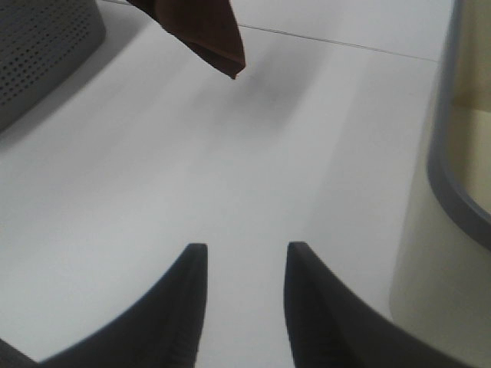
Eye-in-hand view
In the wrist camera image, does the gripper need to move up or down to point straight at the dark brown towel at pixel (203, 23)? up
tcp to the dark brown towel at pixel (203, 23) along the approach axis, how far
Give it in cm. 33.9
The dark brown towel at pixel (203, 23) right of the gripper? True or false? False.
